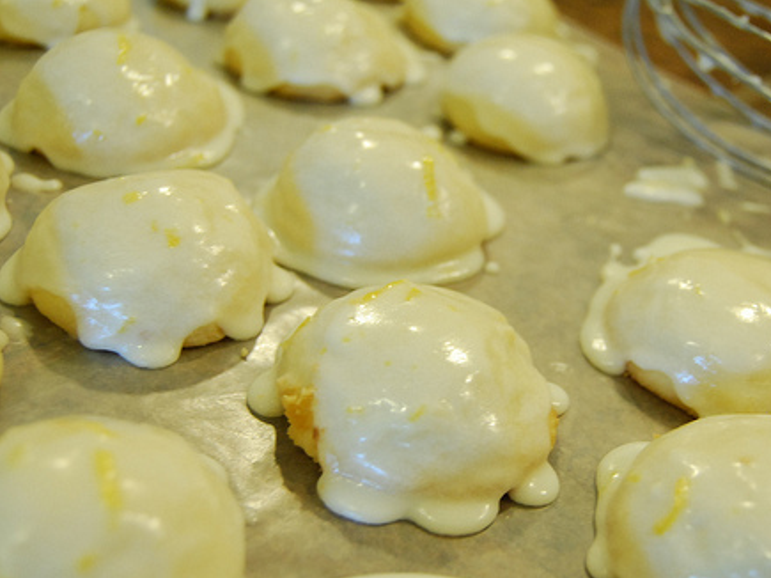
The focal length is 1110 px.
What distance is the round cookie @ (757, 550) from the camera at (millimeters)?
Somewhere near 161 mm.
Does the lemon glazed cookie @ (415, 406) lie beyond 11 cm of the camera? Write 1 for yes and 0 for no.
1
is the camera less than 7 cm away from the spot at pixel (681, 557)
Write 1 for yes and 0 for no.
0
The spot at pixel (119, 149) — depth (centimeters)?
Close to 21.9 cm.
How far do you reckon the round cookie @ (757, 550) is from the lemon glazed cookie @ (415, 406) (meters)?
About 0.056 m.
